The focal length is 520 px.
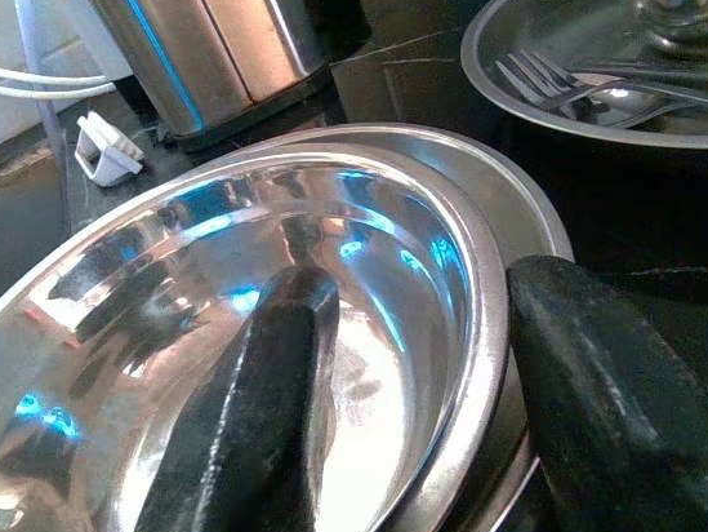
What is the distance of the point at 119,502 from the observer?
0.14 m

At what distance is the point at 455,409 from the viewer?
7.7cm

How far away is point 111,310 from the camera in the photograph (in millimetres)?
168

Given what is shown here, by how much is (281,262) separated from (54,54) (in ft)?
1.31

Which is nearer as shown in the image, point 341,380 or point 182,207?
point 341,380

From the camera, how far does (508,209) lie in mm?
123

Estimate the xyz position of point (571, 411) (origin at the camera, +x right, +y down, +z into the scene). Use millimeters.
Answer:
(29, 19, 67)

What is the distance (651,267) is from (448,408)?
0.10 m

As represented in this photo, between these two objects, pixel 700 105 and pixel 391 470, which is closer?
pixel 391 470

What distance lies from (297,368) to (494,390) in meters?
0.03

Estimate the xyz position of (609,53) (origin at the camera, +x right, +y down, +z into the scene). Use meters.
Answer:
(0.103, -0.086, 0.208)

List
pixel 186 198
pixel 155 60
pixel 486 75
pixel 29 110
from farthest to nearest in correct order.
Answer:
pixel 29 110, pixel 155 60, pixel 486 75, pixel 186 198

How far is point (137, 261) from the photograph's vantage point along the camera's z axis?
6.81 inches

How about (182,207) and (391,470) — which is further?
(182,207)

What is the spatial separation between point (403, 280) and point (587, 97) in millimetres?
110

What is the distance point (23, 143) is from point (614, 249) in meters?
0.47

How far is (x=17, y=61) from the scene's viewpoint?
16.55 inches

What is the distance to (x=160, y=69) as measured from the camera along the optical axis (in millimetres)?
278

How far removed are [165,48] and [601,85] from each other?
216 millimetres

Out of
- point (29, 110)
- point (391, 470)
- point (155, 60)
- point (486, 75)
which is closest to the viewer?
point (391, 470)

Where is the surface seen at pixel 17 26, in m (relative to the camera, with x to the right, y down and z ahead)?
(-0.277, -0.197, 0.413)

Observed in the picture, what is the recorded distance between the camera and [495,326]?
86mm

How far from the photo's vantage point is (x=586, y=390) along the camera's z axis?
63mm
